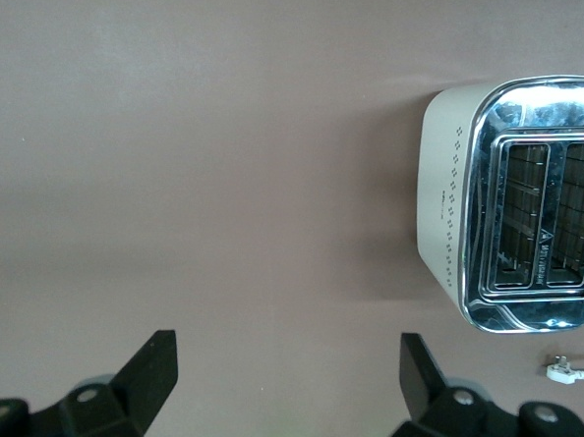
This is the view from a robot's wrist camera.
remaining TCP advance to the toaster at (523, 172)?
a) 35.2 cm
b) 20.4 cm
b) 20.4 cm
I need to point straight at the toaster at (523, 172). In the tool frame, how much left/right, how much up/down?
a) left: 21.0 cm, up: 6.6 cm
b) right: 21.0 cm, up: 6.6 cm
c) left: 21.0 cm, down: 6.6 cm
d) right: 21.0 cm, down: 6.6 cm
b) right: 21.0 cm, up: 6.6 cm
